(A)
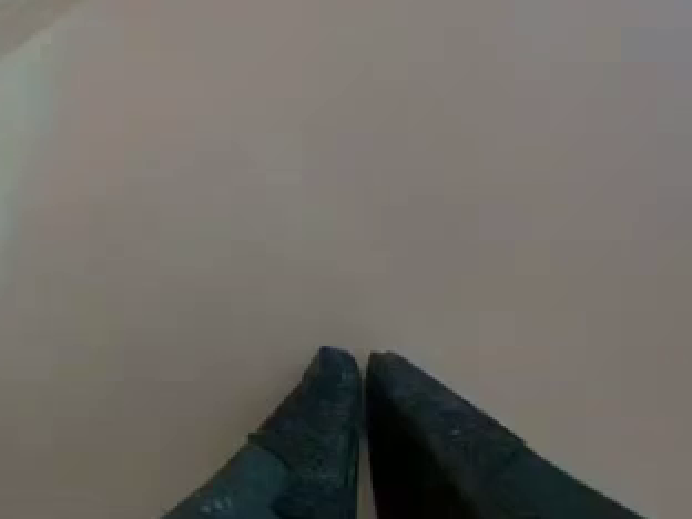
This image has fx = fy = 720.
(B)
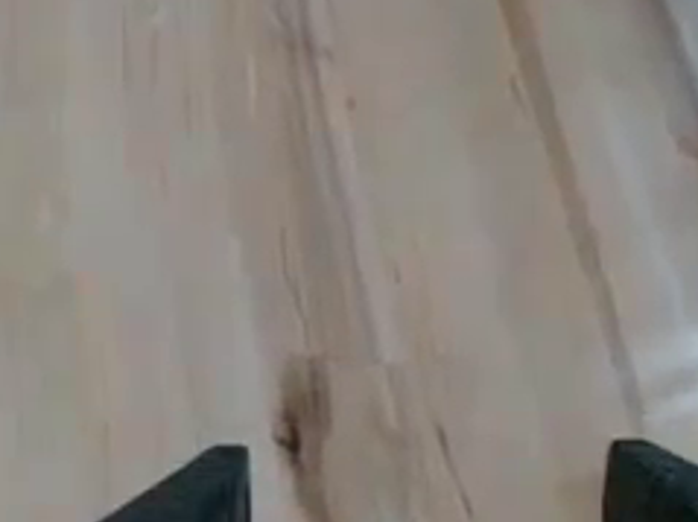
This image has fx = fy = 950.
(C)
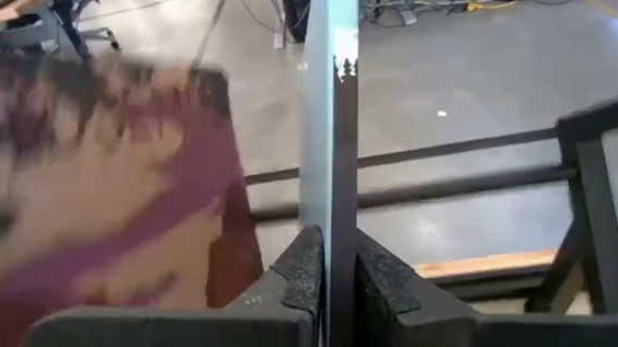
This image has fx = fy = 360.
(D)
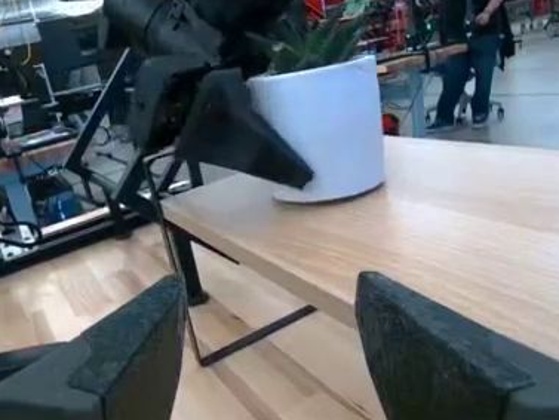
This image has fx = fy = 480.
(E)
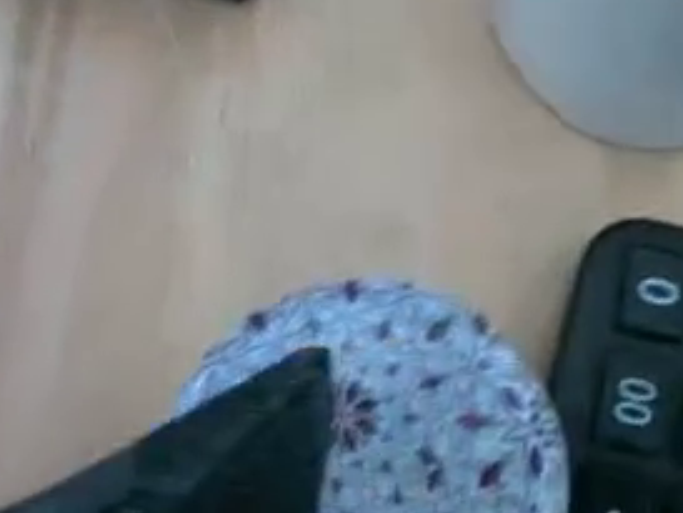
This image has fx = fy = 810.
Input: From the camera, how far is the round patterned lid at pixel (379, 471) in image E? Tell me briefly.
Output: Close to 12.8 cm.
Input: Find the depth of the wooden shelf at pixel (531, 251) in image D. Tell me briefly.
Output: The camera is 20.4 cm from the wooden shelf at pixel (531, 251) in image D.
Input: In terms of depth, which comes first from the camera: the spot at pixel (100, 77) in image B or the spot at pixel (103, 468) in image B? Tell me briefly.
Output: The spot at pixel (103, 468) in image B is closest.
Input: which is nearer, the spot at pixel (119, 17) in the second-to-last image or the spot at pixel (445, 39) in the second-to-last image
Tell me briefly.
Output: Looks like the spot at pixel (119, 17) in the second-to-last image.
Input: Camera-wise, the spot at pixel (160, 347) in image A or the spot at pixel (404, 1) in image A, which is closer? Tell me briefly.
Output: The spot at pixel (160, 347) in image A is closer.
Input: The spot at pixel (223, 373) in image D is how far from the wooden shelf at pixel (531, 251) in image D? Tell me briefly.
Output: Best guess: 24.3 cm.
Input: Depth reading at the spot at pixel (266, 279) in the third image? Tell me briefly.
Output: About 7.0 cm from the camera.
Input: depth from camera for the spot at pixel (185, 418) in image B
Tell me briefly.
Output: I'd estimate 20.5 cm.
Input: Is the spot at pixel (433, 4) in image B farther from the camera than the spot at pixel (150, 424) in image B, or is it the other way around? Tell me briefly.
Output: The more distant is the spot at pixel (433, 4) in image B.
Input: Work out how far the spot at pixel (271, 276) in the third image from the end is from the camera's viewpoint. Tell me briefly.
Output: That's 7.1 cm.
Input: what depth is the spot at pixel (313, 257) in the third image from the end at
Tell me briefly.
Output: Close to 8.0 cm.
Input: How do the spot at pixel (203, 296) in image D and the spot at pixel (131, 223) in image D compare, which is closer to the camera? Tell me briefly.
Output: The nearer one is the spot at pixel (203, 296) in image D.
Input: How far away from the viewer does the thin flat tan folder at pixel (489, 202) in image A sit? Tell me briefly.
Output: About 11.7 cm from the camera.
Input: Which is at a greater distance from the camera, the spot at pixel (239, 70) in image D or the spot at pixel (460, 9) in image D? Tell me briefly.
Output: My answer is the spot at pixel (460, 9) in image D.
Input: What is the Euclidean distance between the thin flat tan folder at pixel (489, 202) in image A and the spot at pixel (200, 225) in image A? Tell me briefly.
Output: Just about 4.6 cm.
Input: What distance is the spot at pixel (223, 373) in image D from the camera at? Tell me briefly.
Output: Close to 36.5 cm.
